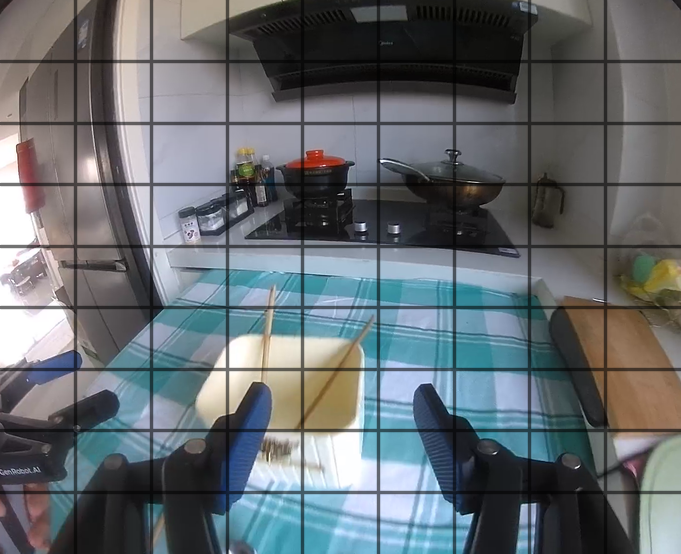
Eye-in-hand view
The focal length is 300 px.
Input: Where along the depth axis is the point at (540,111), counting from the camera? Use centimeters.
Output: 80.5
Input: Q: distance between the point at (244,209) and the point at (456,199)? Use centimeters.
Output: 73.6
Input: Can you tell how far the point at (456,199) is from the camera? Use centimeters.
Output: 72.6
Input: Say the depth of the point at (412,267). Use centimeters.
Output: 64.2
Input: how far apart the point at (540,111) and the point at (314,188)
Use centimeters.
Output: 90.2
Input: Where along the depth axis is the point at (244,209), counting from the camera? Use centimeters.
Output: 105.8
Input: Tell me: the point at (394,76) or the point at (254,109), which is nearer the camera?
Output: point at (394,76)
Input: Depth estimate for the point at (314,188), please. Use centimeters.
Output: 87.4
